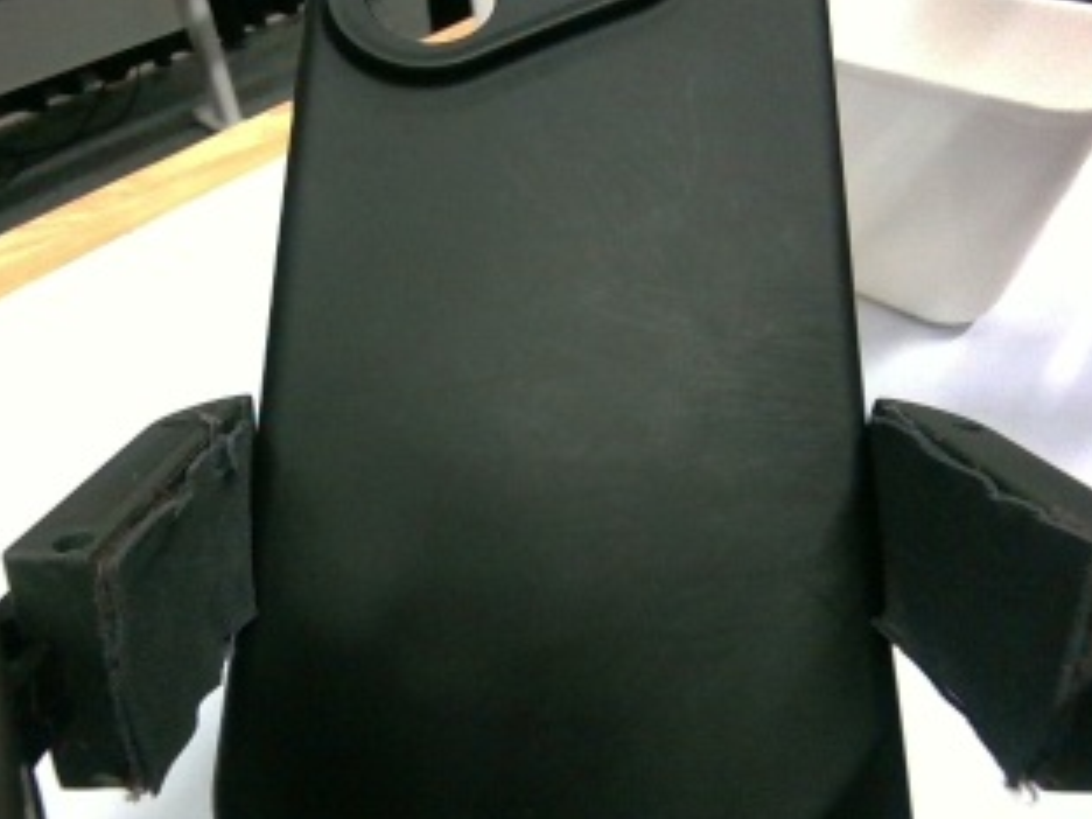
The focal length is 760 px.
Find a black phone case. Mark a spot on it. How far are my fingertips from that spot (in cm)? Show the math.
Where the fingertips would meet: pixel (551, 467), depth ≈ 11.4 cm
Black phone case: pixel (561, 649), depth ≈ 7.9 cm
Forward = object depth - fingertip depth = 7.9 - 11.4 = -3.5 cm
Right of the fingertips ≈ -0.2 cm
Down from the fingertips ≈ 1.7 cm
Straight-line distance = √(forward² + right² + down²) = √((-3.5)² + (-0.2)² + 1.7²) = 3.9 cm
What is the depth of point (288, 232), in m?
0.089
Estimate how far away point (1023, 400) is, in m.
0.277
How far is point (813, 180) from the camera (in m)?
0.092
